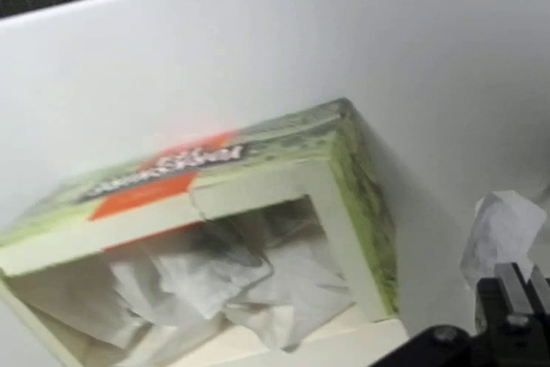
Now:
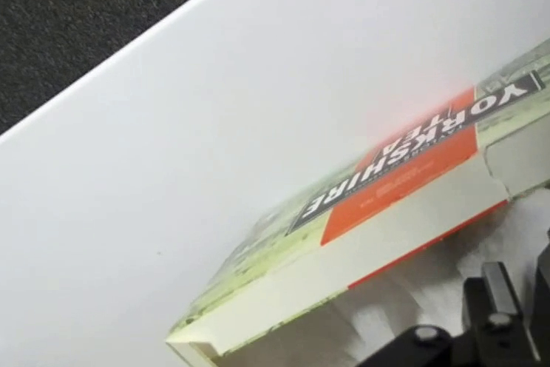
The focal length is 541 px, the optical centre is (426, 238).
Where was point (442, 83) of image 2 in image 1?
[215, 122]
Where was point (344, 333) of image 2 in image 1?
[109, 276]
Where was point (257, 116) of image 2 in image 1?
[74, 110]
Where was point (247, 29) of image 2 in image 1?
[74, 52]
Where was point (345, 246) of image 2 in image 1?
[103, 226]
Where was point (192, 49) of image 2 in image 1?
[27, 54]
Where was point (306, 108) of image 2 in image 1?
[113, 114]
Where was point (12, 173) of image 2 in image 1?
out of view
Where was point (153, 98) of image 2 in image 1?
out of view
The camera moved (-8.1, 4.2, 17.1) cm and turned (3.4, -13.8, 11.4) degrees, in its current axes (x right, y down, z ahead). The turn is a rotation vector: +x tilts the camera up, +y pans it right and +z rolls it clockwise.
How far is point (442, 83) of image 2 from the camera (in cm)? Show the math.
In image 1: (215, 122)
Lens distortion: small
Without the rotation = (215, 122) rotated by (-3.4, 13.8, -11.4) degrees = (341, 190)
Shift in y = 190 − 83 = 107 px
Pixels from centre = 190 − 238 = -48 px
Depth = (focal length × move down − pixels from centre × move ahead) ÷ shift = (541 × 4.2 − (-48) × 17.1) ÷ 107 = (2272.2 − (-820.8)) ÷ 107 = 3093 ÷ 107 = 28.9 cm
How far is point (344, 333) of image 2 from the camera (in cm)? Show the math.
In image 1: (109, 276)
Lens distortion: small
Without the rotation = (109, 276) rotated by (-3.4, 13.8, -11.4) degrees = (277, 347)
Shift in x = 277 − 344 = -67 px
Pixels from centre = 277 − 426 = -149 px
Depth = (focal length × move right − pixels from centre × move ahead) ÷ shift = (541 × (-8.1) − (-149) × 17.1) ÷ (-67) = (-4382.1 − (-2547.9)) ÷ (-67) = -1834.2 ÷ (-67) = 27.4 cm
